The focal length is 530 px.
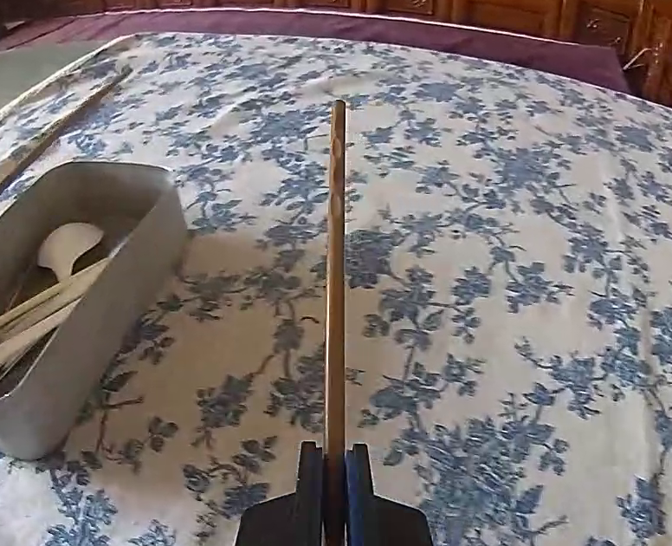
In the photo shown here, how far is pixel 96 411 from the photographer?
0.888 feet

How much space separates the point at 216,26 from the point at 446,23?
1.823 feet

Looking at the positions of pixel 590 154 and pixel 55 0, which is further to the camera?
pixel 55 0

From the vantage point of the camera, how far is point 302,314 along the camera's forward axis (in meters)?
0.325

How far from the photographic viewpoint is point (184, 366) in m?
0.295

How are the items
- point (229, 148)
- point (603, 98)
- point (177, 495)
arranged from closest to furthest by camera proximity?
1. point (177, 495)
2. point (229, 148)
3. point (603, 98)

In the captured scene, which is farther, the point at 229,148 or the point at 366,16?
the point at 366,16

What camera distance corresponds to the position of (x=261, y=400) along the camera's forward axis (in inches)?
10.91

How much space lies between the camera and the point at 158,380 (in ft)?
0.944

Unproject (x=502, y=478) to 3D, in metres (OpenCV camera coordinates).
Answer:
(0.083, 0.100, 0.240)

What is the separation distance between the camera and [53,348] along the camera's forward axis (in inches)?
9.37

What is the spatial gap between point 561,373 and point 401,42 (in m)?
0.953

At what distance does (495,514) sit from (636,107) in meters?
0.590

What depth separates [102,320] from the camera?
27.9 cm

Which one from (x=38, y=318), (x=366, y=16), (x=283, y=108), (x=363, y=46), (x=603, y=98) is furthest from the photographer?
(x=366, y=16)

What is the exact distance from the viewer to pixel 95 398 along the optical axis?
0.908 ft

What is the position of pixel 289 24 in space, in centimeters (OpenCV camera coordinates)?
(-10.8, -59.6, 117.6)

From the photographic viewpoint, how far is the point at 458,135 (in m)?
0.499

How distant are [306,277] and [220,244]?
0.239ft

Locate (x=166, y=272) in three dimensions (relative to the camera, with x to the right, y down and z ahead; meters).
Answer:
(-0.114, -0.002, 0.349)

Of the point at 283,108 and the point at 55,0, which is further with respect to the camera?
the point at 55,0

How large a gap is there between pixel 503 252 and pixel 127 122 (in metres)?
0.418

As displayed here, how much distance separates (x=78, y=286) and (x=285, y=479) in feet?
0.626
